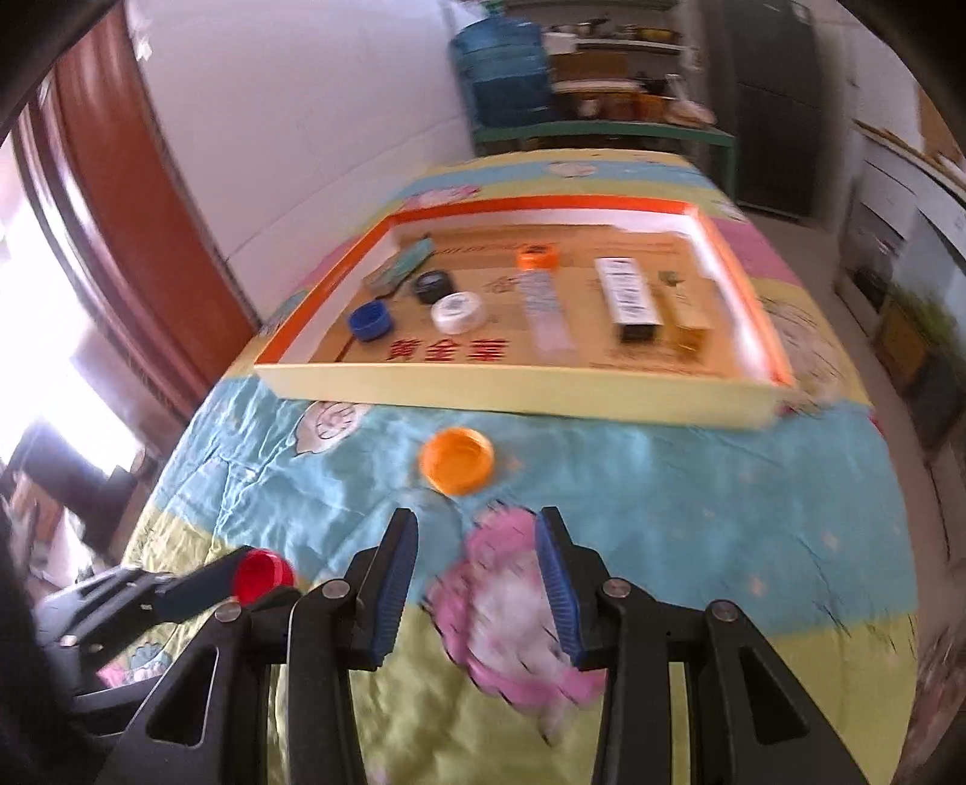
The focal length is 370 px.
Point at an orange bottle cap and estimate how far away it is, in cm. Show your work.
Position in the image: (457, 456)
Opposite edges: (419, 461), (494, 461)
Apparent span = 494 - 419 = 75 px
True span ~ 3.4 cm
Distance from the camera = focal length * true span / apparent span = 370 * 3.4 / 75 = 16.8 cm
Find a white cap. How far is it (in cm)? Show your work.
Position in the image: (460, 311)
Opposite edges: (433, 321), (483, 304)
Apparent span = sqrt((483 - 433)**2 + (321 - 304)**2) = 53 px
True span ~ 3.3 cm
Distance from the camera = focal length * true span / apparent span = 370 * 3.3 / 53 = 23.0 cm
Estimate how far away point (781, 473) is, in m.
0.131
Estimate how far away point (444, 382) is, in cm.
17.6
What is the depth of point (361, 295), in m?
0.292
